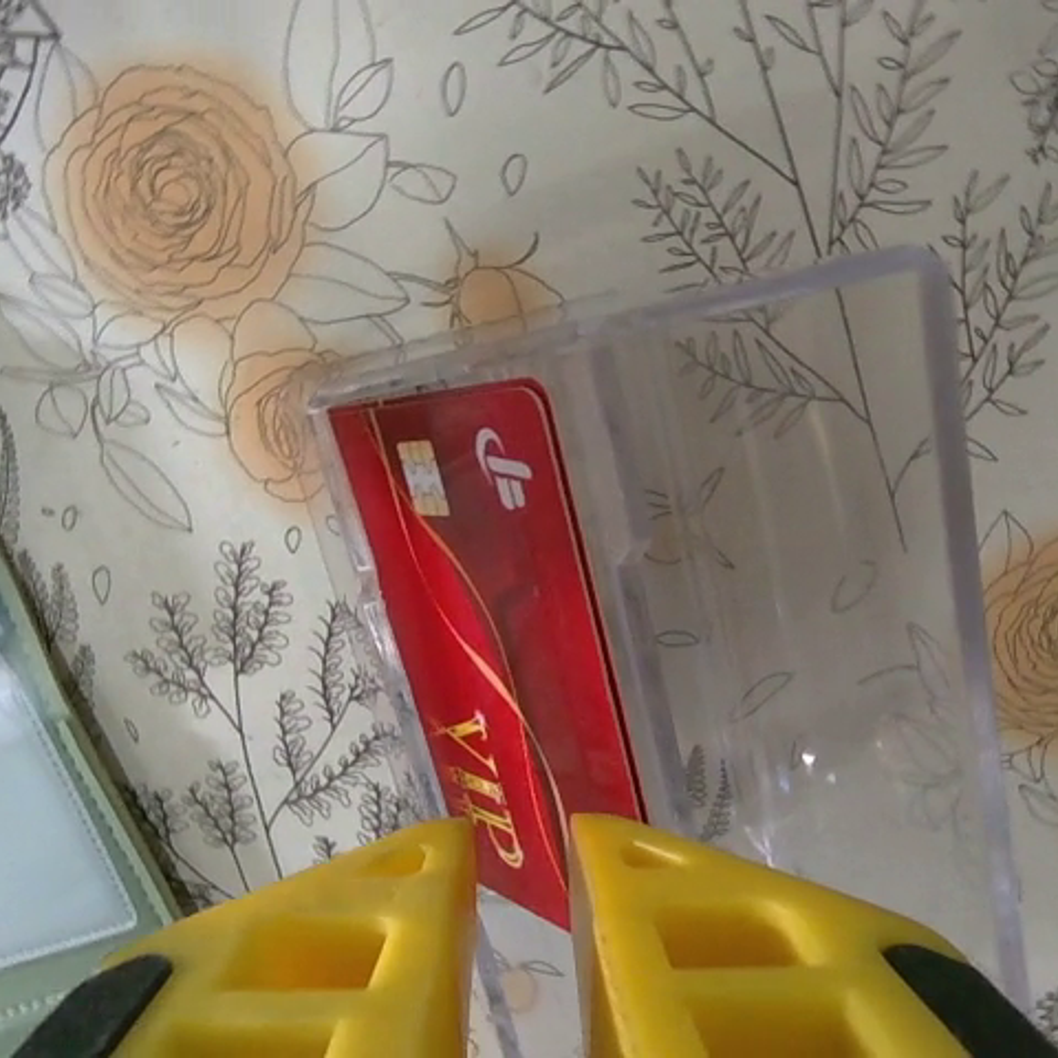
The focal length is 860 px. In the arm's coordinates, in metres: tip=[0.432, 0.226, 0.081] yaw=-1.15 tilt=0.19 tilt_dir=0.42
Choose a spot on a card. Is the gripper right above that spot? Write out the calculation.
Card: at (497, 640)
Spot straight below the gripper: (521, 736)
Gap right in the image ≈ -0.003 m
Gap up in the image ≈ 0.013 m
Image right, in the arm's axes = (cos(yaw), sin(yaw)) = (cos(-1.15), sin(-1.15)) = (0.408, -0.913)
Image up, in the arm's axes = (-sin(yaw), cos(yaw)) = (0.913, 0.408)
Move = gap right × image right + gap up × image up = -0.003 × (0.408, -0.913) + 0.013 × (0.913, 0.408) = (0.011, 0.008) m
New position = tip + move = (0.432, 0.226) + (0.011, 0.008) = (0.443, 0.234) m
Length of the move = √(0.011² + 0.008²) = 0.014 m
Lined up (within 0.02 m)? 0.014 < 0.02, so yes
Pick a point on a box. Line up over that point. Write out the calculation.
Box: at (794, 554)
Spot straight below the gripper: (521, 736)
Gap right in the image ≈ 0.049 m
Gap up in the image ≈ 0.016 m
Image right, in the arm's axes = (cos(yaw), sin(yaw)) = (cos(-1.15), sin(-1.15)) = (0.408, -0.913)
Image up, in the arm's axes = (-sin(yaw), cos(yaw)) = (0.913, 0.408)
Move = gap right × image right + gap up × image up = 0.049 × (0.408, -0.913) + 0.016 × (0.913, 0.408) = (0.035, -0.038) m
New position = tip + move = (0.432, 0.226) + (0.035, -0.038) = (0.467, 0.188) m
Length of the move = √(0.035² + (-0.038)²) = 0.052 m
Lined up before moving (within 0.02 m)? 0.052 ≥ 0.02, so no
